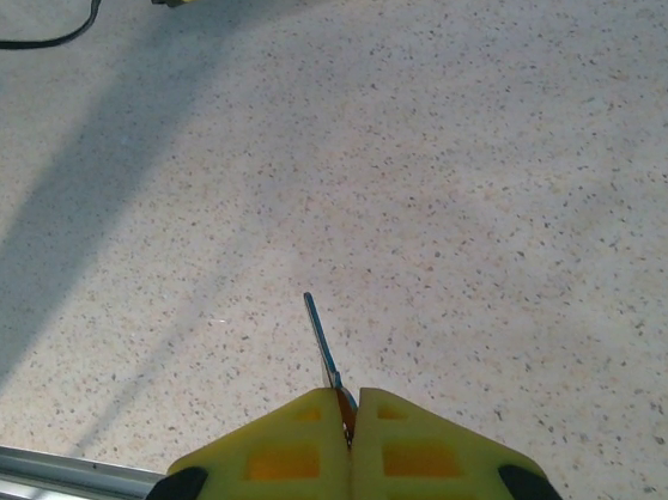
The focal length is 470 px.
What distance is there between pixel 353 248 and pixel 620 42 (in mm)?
216

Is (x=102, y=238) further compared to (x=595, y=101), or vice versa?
(x=102, y=238)

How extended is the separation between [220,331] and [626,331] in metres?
0.261

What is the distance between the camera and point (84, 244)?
43.6 cm

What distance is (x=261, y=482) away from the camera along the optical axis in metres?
0.062

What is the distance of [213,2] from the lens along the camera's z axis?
1.508ft

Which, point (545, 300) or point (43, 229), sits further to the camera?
point (43, 229)

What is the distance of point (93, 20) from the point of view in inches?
21.09

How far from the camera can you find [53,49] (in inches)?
21.79

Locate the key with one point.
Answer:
(322,340)

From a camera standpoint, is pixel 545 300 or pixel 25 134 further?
pixel 25 134

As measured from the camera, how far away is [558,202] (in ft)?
0.911

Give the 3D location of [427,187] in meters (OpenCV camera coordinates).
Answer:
(0.063, -0.042, 0.314)

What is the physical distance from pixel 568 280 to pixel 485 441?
0.223 meters

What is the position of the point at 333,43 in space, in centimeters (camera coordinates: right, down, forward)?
(0.0, -17.0, 38.3)

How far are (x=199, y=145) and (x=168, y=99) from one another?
7.3 cm

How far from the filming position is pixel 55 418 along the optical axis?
391 mm

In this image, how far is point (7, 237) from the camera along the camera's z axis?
48.6 centimetres
